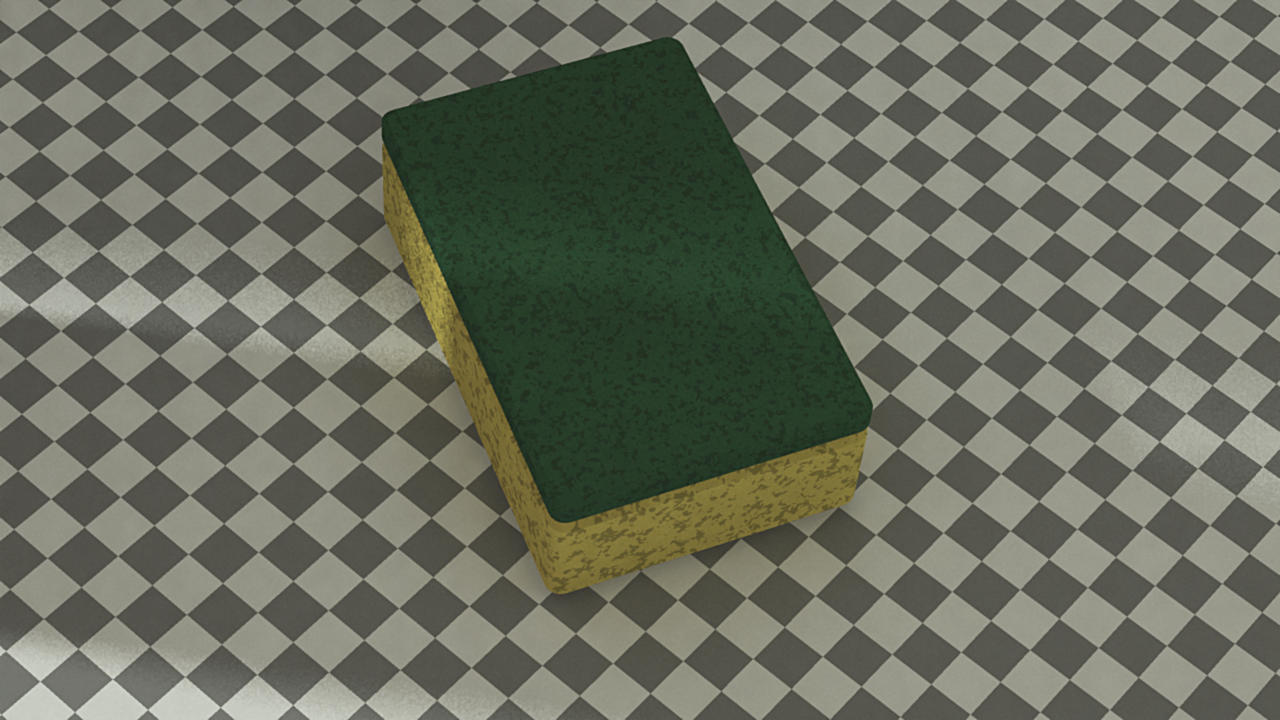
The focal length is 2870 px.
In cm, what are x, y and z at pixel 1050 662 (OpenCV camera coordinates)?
(6.8, 5.0, 47.2)

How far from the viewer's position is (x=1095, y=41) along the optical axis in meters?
0.55

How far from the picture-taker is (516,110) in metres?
0.49

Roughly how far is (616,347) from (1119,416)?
9.4 cm

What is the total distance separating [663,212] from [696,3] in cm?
8.0

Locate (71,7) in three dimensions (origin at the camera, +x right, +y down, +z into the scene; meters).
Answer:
(-0.107, -0.067, 0.541)

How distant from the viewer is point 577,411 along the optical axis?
46.0 centimetres

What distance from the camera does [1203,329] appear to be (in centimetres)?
51.3

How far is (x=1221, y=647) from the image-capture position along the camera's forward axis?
0.47 metres

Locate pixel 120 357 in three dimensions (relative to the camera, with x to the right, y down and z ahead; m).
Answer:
(-0.090, 0.000, 0.496)

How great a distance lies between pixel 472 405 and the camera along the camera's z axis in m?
0.49

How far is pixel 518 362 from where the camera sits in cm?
46.5

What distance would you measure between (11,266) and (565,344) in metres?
0.11

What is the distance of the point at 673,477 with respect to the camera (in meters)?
0.46

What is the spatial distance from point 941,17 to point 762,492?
0.413 feet

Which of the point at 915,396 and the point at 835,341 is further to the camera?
the point at 915,396

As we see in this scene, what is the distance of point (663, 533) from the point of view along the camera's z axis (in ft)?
1.54

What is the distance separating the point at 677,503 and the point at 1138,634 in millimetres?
81

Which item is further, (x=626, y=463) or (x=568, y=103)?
(x=568, y=103)

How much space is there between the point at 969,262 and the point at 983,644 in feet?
0.26
